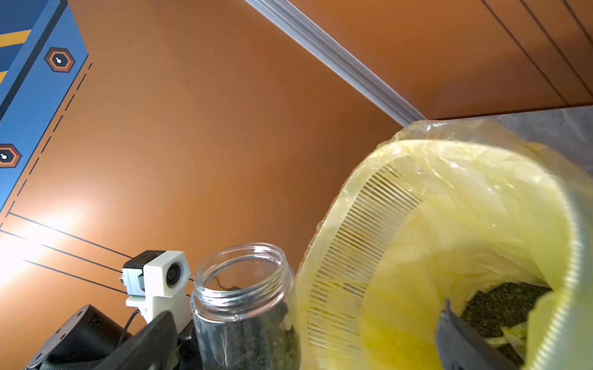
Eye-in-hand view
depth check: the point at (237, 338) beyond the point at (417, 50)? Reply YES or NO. NO
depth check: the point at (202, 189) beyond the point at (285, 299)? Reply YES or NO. YES
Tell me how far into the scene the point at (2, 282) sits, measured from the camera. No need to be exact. The point at (2, 282) appears at a camera distance of 54cm.
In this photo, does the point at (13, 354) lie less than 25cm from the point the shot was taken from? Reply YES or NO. NO
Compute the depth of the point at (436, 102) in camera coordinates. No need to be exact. From where the picture was taken, the point at (436, 102) is about 65cm away.
